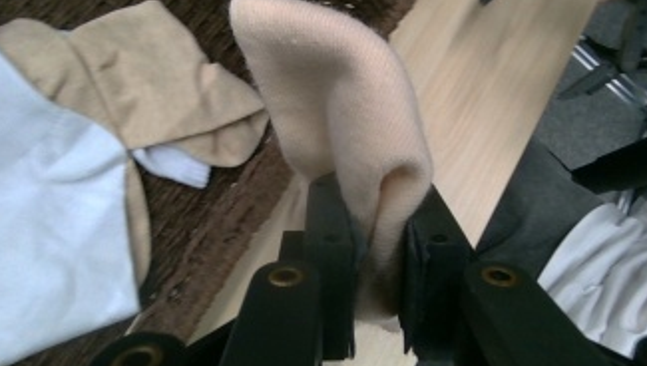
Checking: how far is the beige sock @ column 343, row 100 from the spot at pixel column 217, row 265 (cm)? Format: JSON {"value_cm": 11.8}
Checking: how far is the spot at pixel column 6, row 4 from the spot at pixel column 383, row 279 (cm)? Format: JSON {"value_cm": 28.8}
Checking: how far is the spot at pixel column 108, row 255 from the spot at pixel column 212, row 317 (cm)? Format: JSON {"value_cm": 7.6}
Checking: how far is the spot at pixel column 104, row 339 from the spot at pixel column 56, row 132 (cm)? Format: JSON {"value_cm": 12.2}
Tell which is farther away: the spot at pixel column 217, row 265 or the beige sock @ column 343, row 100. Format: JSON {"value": "spot at pixel column 217, row 265"}
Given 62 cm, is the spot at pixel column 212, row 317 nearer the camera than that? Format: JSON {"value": true}
